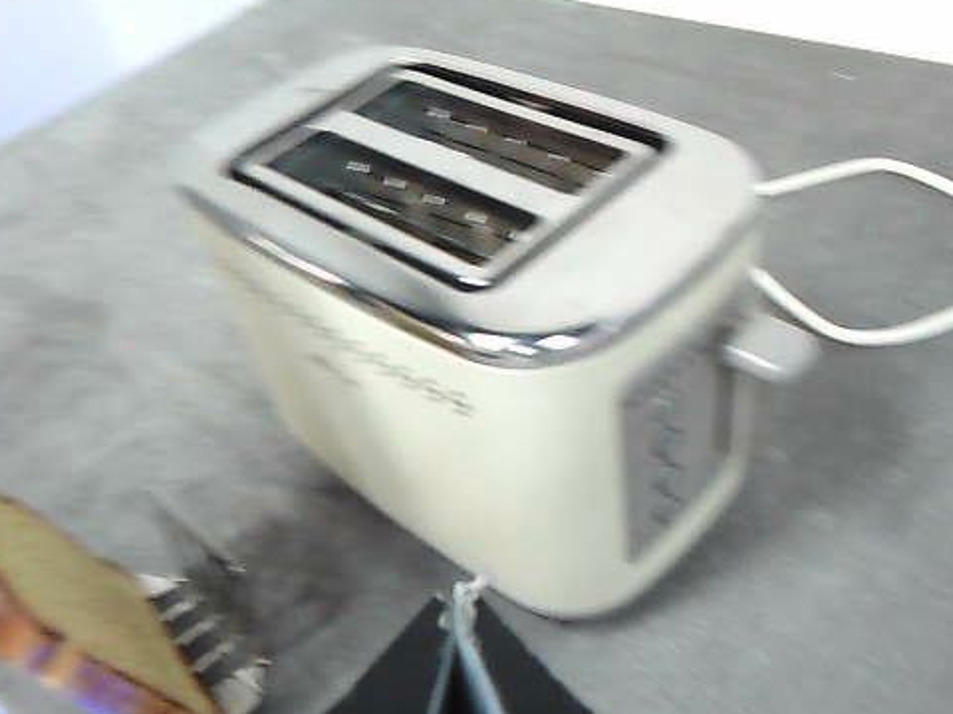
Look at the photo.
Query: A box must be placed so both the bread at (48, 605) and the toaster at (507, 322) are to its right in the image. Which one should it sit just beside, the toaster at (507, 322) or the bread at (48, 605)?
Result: The bread.
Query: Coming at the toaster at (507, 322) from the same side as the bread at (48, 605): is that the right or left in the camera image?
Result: Left.
